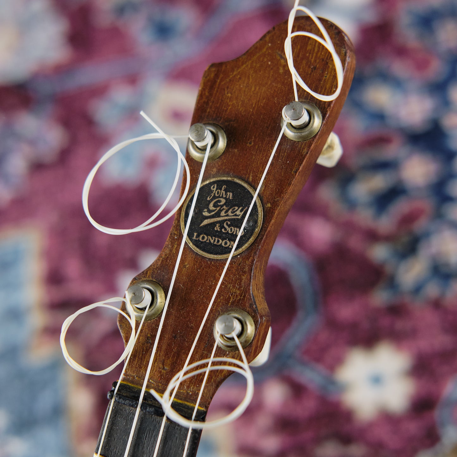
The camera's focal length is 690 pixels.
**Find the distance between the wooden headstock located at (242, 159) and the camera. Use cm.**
23.2 centimetres

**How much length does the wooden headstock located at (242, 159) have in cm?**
13.5 centimetres

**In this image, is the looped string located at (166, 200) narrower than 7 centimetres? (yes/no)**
yes

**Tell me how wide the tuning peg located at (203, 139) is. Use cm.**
1.3 centimetres

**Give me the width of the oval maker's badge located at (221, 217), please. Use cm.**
2.6 centimetres

